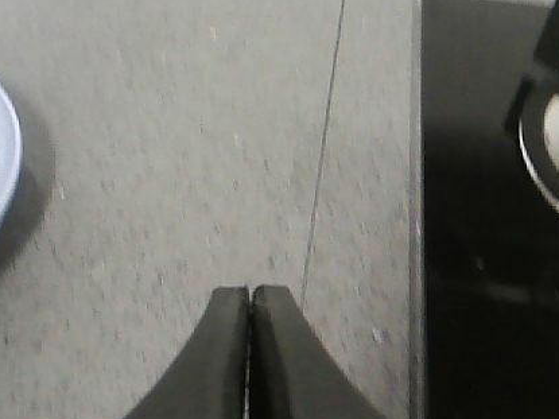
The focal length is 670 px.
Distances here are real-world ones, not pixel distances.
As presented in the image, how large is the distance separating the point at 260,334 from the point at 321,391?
17 millimetres

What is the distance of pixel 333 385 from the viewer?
0.283 feet

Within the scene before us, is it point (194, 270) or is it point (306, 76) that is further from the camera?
point (306, 76)

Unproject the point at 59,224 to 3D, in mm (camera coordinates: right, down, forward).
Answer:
(-116, 8, 351)

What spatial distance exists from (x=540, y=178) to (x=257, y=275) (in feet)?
0.58

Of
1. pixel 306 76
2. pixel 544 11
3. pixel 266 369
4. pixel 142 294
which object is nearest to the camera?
pixel 266 369

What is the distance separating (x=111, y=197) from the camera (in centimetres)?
36.5

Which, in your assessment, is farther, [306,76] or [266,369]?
[306,76]

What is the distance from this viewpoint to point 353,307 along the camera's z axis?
0.32 m

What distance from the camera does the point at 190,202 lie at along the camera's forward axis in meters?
0.36

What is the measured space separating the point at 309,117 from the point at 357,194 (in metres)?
0.07

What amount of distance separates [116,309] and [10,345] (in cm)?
4.9

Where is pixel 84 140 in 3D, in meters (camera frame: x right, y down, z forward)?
(-0.117, -0.041, 0.394)

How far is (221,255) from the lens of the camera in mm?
341

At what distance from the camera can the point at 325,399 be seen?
0.08m

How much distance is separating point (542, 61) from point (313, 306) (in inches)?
9.92

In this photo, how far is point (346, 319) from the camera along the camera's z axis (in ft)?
1.05

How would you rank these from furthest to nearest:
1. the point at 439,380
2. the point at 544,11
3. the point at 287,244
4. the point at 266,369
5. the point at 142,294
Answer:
the point at 544,11 > the point at 287,244 > the point at 142,294 > the point at 439,380 > the point at 266,369

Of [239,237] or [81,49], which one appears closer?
[239,237]

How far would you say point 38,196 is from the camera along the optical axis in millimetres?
363

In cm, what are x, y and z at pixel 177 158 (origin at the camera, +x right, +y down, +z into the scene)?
(-6.0, -3.0, 38.7)

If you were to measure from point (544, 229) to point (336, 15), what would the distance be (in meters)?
0.22

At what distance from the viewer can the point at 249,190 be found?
37.1cm
